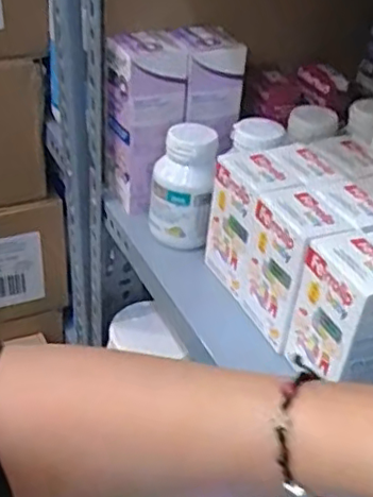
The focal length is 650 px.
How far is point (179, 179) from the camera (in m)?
0.489
